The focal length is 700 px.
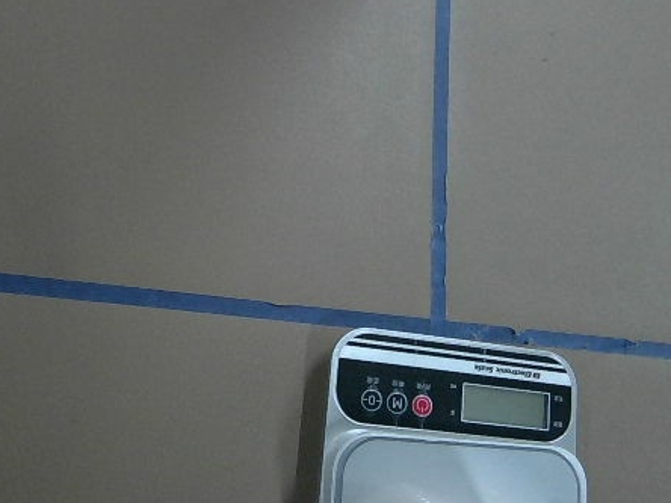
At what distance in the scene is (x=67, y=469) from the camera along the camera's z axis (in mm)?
347

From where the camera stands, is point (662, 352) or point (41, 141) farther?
point (662, 352)

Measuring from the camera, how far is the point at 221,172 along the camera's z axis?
40.1cm

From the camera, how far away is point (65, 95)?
38.4 cm

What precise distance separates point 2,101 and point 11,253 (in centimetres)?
8.4

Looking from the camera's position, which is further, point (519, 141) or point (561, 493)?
point (519, 141)

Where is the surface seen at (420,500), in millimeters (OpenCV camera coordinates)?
(44, 129, 362)

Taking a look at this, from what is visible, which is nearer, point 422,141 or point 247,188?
point 247,188

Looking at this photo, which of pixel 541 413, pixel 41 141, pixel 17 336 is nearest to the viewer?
pixel 17 336

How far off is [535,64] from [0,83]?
13.08 inches

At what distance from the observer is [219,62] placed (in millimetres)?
414

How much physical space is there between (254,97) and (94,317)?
0.158 m

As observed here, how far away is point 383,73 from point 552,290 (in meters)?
0.172

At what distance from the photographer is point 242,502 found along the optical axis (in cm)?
36.8

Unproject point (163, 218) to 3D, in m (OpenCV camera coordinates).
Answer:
(-0.095, -0.018, 0.386)

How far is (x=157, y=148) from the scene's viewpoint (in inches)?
15.47

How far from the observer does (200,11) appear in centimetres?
41.7

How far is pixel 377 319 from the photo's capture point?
411mm

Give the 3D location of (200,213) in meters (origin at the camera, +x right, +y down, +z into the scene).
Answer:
(-0.076, -0.021, 0.393)

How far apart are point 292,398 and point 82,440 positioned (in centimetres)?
11.2

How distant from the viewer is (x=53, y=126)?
1.243 feet

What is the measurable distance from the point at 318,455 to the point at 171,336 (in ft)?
0.340

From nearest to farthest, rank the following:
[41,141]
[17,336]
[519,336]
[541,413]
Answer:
[17,336] → [41,141] → [541,413] → [519,336]
